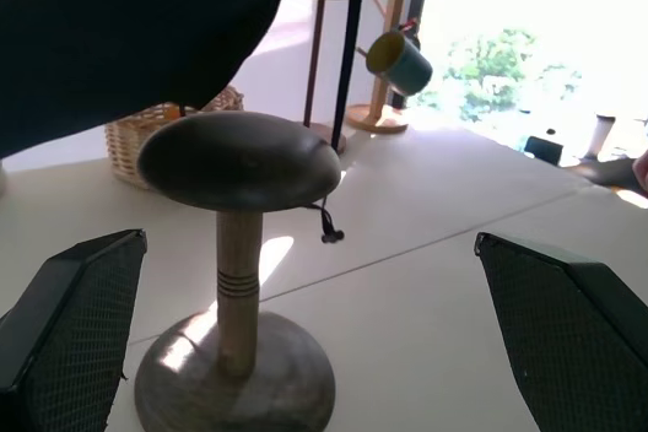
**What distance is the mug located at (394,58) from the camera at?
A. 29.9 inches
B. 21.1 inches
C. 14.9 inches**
A

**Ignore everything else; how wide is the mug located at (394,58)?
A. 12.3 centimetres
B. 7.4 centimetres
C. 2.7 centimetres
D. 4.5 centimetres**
B

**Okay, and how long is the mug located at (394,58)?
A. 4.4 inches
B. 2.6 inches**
A

